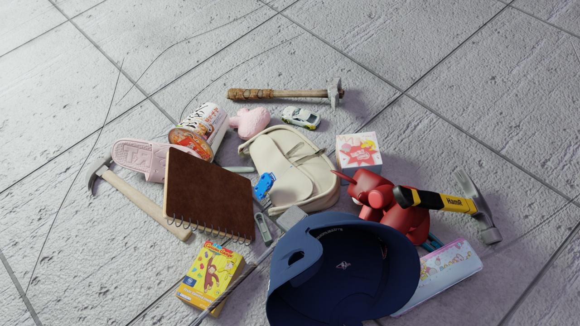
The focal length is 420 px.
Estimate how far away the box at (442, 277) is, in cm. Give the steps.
Edge pixels: (390, 316), (482, 263)
Real size ≈ 20.9 cm
Size in the image = √((482 - 390)² + (316 - 263)²) = 106 px
Distance from the camera = focal length × real size / size in the image = 420 × 20.9 / 106 = 82.8 cm
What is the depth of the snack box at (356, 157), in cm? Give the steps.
Edge pixels: (335, 154), (381, 154)
Real size ≈ 10.6 cm
Size in the image = 381 - 335 = 46 px
Distance from the camera = focal length × real size / size in the image = 420 × 10.6 / 46 = 96.8 cm
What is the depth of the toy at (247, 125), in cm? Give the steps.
Edge pixels: (238, 135), (268, 110)
Real size ≈ 10.1 cm
Size in the image = √((268 - 238)² + (135 - 110)²) = 39 px
Distance from the camera = focal length × real size / size in the image = 420 × 10.1 / 39 = 108.8 cm
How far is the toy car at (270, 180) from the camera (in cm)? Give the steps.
Edge pixels: (290, 165), (259, 200)
Real size ≈ 10.4 cm
Size in the image = √((290 - 259)² + (200 - 165)²) = 47 px
Distance from the camera = focal length × real size / size in the image = 420 × 10.4 / 47 = 92.9 cm
